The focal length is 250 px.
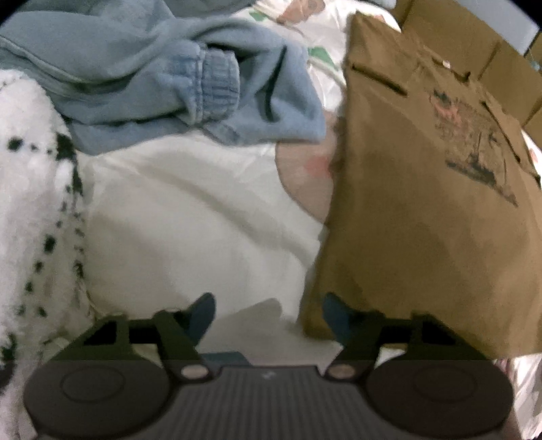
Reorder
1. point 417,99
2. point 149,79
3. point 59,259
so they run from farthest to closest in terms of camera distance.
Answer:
point 417,99, point 149,79, point 59,259

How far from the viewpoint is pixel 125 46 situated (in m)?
0.170

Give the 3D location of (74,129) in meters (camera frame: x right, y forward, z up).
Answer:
(-0.223, 0.203, 0.127)

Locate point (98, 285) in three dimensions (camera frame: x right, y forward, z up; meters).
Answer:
(-0.151, 0.182, -0.041)

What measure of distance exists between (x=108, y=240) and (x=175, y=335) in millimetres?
172

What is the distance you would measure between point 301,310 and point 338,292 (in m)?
0.035

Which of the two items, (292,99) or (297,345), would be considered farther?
(292,99)

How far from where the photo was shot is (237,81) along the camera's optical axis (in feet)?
0.697

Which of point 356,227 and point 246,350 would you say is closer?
point 246,350

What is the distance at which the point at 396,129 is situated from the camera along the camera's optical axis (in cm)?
27.8

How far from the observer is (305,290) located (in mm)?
203

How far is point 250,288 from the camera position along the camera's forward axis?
20.0cm

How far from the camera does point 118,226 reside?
20.3 centimetres

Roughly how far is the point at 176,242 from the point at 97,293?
0.089 metres

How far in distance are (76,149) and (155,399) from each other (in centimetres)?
30.2

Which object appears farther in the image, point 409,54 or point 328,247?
point 409,54

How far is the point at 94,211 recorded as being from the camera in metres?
0.203

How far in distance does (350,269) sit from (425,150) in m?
0.210

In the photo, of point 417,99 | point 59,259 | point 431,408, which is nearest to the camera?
point 431,408

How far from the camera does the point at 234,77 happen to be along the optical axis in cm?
20.9

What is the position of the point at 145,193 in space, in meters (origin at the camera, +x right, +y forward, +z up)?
(-0.119, 0.219, 0.044)

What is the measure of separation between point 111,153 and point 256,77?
185 mm

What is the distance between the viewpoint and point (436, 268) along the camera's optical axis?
0.713 ft
